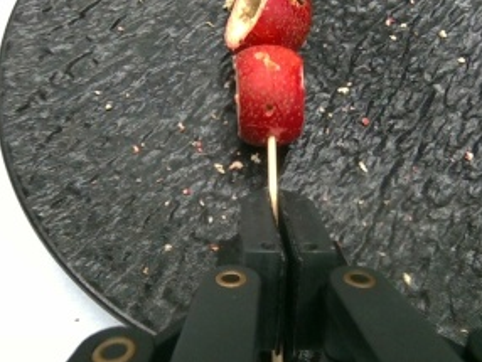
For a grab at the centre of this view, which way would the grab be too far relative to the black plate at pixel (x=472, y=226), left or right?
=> Left
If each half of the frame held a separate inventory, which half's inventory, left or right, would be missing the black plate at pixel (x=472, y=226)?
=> Left
